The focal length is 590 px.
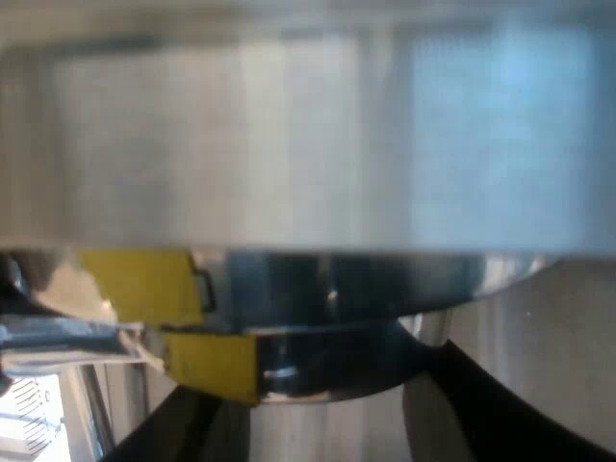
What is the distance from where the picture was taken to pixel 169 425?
0.237ft

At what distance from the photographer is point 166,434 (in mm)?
70
